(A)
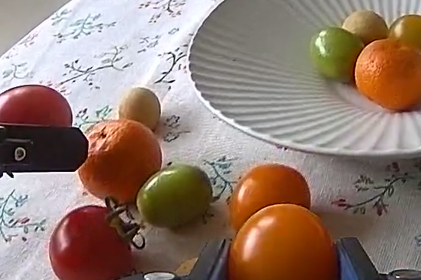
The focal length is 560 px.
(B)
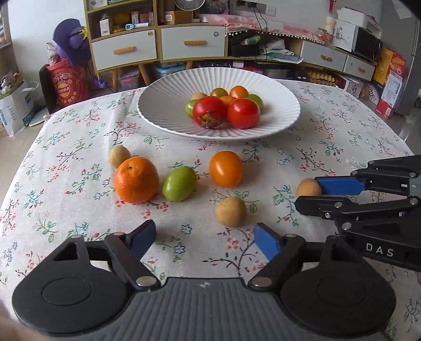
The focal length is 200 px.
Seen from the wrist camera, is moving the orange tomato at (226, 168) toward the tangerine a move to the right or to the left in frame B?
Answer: left
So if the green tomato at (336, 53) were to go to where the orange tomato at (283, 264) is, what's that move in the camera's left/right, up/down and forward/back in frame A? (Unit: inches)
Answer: left by 1.1 inches, down by 2.7 inches, back by 6.5 inches
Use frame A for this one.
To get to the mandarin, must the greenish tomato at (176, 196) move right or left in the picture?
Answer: right
